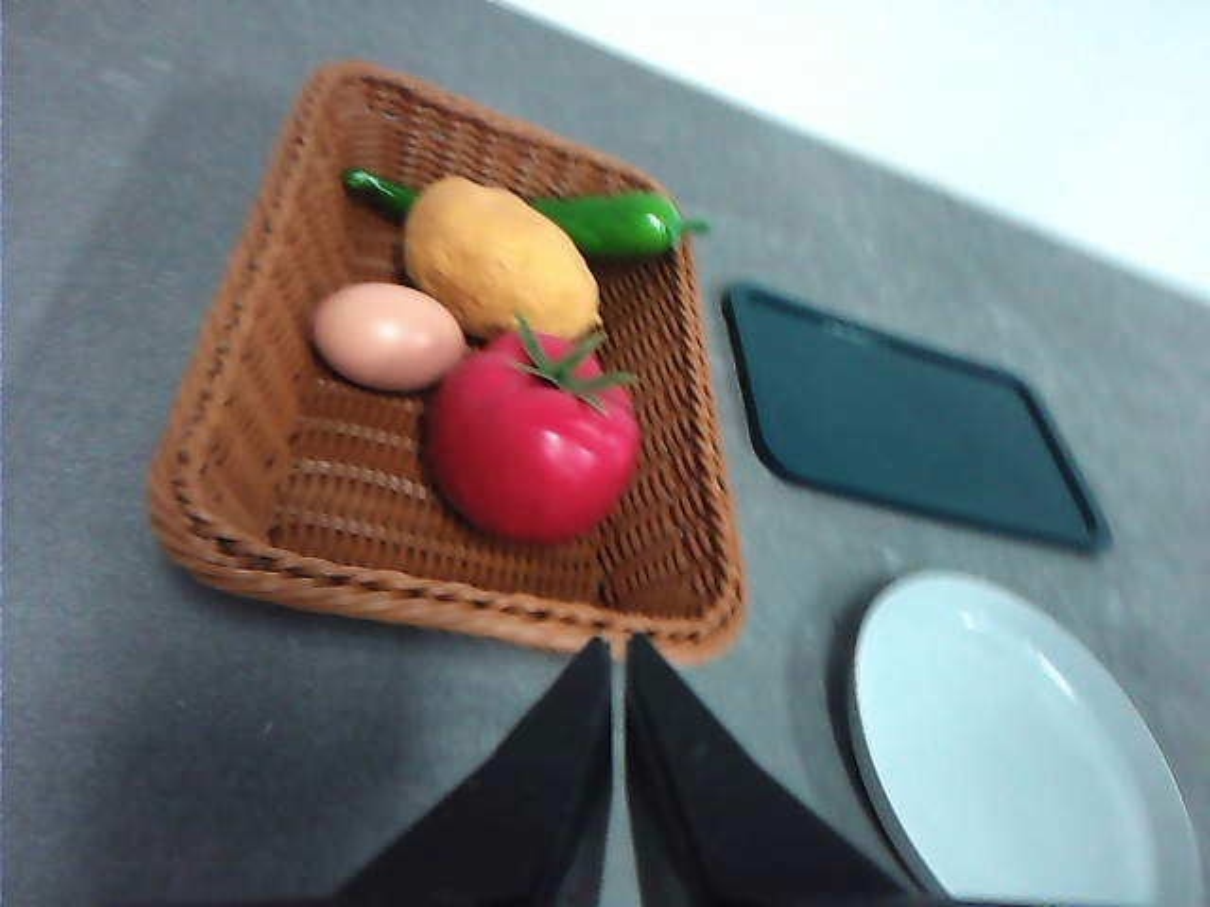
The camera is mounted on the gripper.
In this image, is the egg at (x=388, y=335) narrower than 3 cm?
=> Nope
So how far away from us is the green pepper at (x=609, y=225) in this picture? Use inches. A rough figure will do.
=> Roughly 17 in.
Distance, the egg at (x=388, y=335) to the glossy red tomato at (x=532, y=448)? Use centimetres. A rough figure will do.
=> roughly 9 cm
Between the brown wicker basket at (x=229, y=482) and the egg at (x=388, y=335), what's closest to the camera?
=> The nearer one is the brown wicker basket.
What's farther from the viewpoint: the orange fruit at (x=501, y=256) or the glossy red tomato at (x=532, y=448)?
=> the orange fruit
